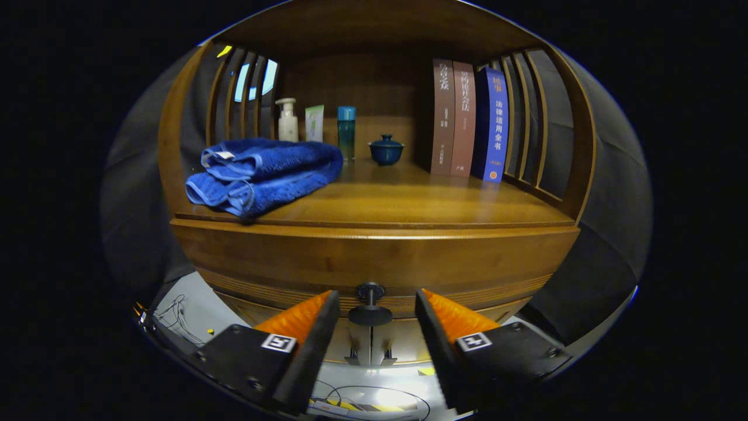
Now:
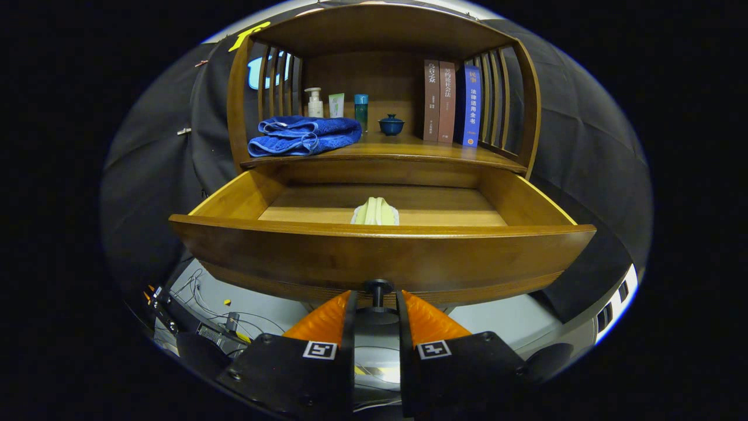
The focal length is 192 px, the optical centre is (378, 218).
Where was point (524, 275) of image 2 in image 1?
moved
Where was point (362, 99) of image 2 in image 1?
[348, 114]
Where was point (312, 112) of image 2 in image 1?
[283, 132]
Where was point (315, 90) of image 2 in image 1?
[288, 102]
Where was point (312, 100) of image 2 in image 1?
[284, 115]
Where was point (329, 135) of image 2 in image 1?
[284, 175]
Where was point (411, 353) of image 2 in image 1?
on the gripper
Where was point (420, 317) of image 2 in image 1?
on the gripper
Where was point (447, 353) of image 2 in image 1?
on the gripper
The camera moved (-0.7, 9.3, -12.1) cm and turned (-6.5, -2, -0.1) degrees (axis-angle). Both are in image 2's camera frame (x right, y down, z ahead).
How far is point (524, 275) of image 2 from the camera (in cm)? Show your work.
Same point in image 1: it moved, so can't triangulate
Estimated depth ≈ 14.3 cm
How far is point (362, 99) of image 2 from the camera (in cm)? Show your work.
Same point in image 1: (348, 114)
Lens distortion: too large to triangulate
Estimated depth ≈ 41.4 cm
